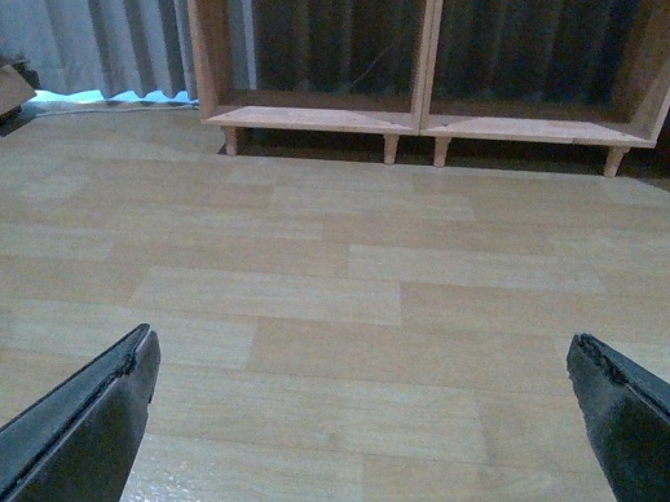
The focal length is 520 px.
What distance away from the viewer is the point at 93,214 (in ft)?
3.79

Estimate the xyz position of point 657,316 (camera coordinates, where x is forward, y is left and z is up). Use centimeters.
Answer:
(92.2, -56.6, -11.4)

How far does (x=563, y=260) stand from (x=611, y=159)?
1.691 ft

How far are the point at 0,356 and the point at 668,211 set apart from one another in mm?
1416

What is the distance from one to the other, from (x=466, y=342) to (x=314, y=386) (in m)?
0.26

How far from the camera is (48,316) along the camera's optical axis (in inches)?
34.02

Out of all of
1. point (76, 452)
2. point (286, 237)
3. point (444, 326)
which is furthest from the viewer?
point (286, 237)

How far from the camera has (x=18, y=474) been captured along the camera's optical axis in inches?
2.48

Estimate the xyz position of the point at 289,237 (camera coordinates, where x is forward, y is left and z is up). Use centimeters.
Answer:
(109.7, 9.8, 2.9)

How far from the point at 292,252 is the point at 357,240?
14.3 centimetres

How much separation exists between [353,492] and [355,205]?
0.72 metres

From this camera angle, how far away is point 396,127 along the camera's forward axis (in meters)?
1.41

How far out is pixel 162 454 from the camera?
66.0 centimetres

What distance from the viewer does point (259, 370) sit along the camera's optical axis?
2.575 ft

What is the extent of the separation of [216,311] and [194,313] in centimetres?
3.7

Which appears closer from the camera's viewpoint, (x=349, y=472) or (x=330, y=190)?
(x=349, y=472)

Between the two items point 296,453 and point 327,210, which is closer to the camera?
point 296,453

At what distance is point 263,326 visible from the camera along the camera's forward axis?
2.833ft

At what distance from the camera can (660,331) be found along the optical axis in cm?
88.7

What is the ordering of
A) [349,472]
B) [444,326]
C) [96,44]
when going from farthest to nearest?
[96,44]
[444,326]
[349,472]

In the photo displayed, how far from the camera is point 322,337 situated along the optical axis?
33.42 inches

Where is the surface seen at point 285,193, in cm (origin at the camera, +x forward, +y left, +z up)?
(126.5, 12.3, 14.2)

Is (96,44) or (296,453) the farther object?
(96,44)
